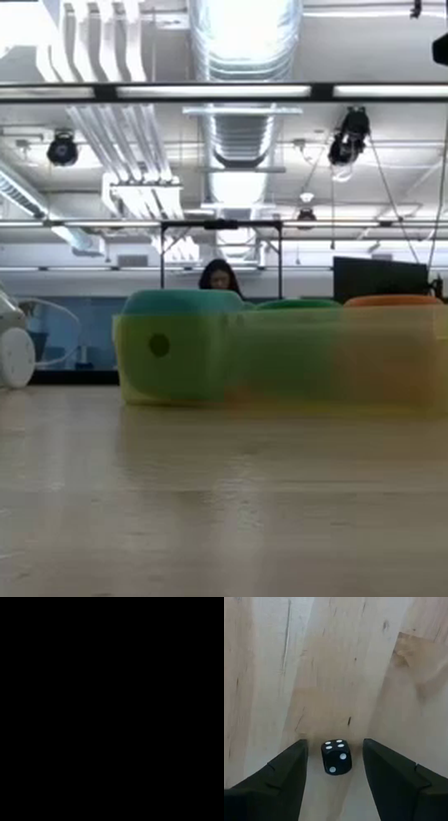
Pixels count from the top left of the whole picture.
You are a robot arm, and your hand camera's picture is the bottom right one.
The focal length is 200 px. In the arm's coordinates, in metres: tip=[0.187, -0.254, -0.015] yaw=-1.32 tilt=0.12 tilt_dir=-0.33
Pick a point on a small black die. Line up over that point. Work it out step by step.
Small black die: pixel (335, 758)
Where the gripper would land: (337, 745)
Gap right in the image: about -0.001 m
Gap up in the image: about -0.005 m
Image right, in the arm's axes = (cos(yaw), sin(yaw)) = (cos(-1.32), sin(-1.32)) = (0.248, -0.969)
Image up, in the arm's axes = (-sin(yaw), cos(yaw)) = (0.969, 0.248)
Move = gap right * image right + gap up * image up = -0.001 * (0.248, -0.969) + (-0.005) * (0.969, 0.248) = (-0.005, 0.000) m
Target = tip + move = (0.187, -0.254) + (-0.005, 0.000) = (0.182, -0.254) m
Length of the move = sqrt((-0.005)^2 + 0.000^2) = 0.005 m
Lined up before the move (within 0.02 m)? 0.005 < 0.02, so yes
